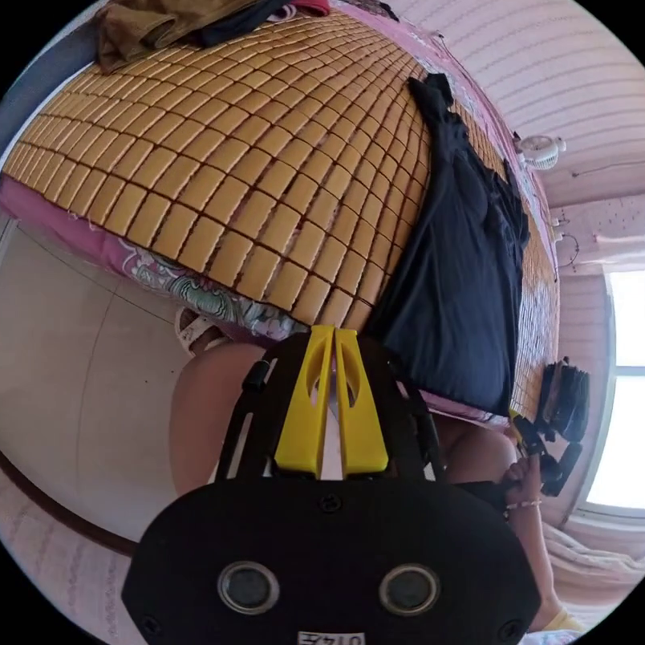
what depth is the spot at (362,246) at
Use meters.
0.215 m.
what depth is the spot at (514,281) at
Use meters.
0.393 m.
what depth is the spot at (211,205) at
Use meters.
0.153 m.
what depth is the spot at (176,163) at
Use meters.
0.137 m.
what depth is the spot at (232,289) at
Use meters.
0.168 m.
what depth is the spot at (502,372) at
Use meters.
0.357 m.
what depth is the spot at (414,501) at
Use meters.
0.043 m.
